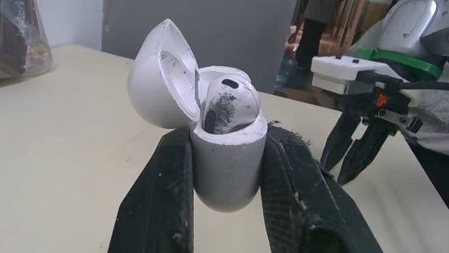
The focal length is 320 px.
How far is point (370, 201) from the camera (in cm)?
35.2
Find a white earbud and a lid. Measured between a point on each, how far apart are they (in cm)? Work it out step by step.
White earbud: at (232, 101), depth ≈ 8.0 cm
Lid: at (162, 79), depth ≈ 7.8 cm
Gap in the image plane ≈ 1.8 cm
Depth gap = 8.0 - 7.8 = 0.2 cm
Distance = √(gap in the image plane² + depth gap²) = √(1.8² + 0.2²) = 1.8 cm
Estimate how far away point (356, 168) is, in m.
0.29
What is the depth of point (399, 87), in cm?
23.5
